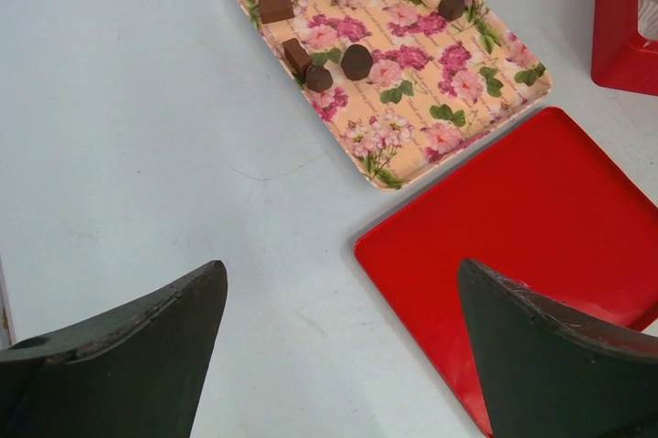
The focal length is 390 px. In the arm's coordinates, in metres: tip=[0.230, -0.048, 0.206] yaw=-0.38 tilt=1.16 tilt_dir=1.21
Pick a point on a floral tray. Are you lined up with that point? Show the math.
Floral tray: pixel (456, 78)
Going straight down, the gripper lands at: (352, 304)
Offset right in the picture ≈ 0.107 m
Offset up in the picture ≈ 0.225 m
Picture right, in the arm's axes = (cos(yaw), sin(yaw)) = (cos(-0.38), sin(-0.38)) = (0.929, -0.371)
Picture up, in the arm's axes = (-sin(yaw), cos(yaw)) = (0.371, 0.929)
Move = offset right * picture right + offset up * picture up = 0.107 * (0.929, -0.371) + 0.225 * (0.371, 0.929) = (0.183, 0.169) m
Target = tip + move = (0.230, -0.048) + (0.183, 0.169) = (0.413, 0.121) m
Distance to move = sqrt(0.183^2 + 0.169^2) = 0.249 m
Lined up (within 0.02 m)? 0.249 >= 0.02, so no
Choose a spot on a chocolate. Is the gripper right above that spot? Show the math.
Chocolate: pixel (356, 64)
Going straight down, the gripper lands at: (352, 304)
Offset right in the picture ≈ 0.006 m
Offset up in the picture ≈ 0.227 m
Picture right, in the arm's axes = (cos(yaw), sin(yaw)) = (cos(-0.38), sin(-0.38)) = (0.929, -0.371)
Picture up, in the arm's axes = (-sin(yaw), cos(yaw)) = (0.371, 0.929)
Move = offset right * picture right + offset up * picture up = 0.006 * (0.929, -0.371) + 0.227 * (0.371, 0.929) = (0.090, 0.209) m
Target = tip + move = (0.230, -0.048) + (0.090, 0.209) = (0.320, 0.161) m
Distance to move = sqrt(0.090^2 + 0.209^2) = 0.228 m
Lined up (within 0.02 m)? 0.228 >= 0.02, so no
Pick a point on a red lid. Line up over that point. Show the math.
Red lid: pixel (539, 210)
Going straight down, the gripper lands at: (352, 304)
Offset right in the picture ≈ 0.173 m
Offset up in the picture ≈ 0.084 m
Picture right, in the arm's axes = (cos(yaw), sin(yaw)) = (cos(-0.38), sin(-0.38)) = (0.929, -0.371)
Picture up, in the arm's axes = (-sin(yaw), cos(yaw)) = (0.371, 0.929)
Move = offset right * picture right + offset up * picture up = 0.173 * (0.929, -0.371) + 0.084 * (0.371, 0.929) = (0.192, 0.014) m
Target = tip + move = (0.230, -0.048) + (0.192, 0.014) = (0.422, -0.034) m
Distance to move = sqrt(0.192^2 + 0.014^2) = 0.193 m
Lined up before moving (within 0.02 m)? 0.193 >= 0.02, so no
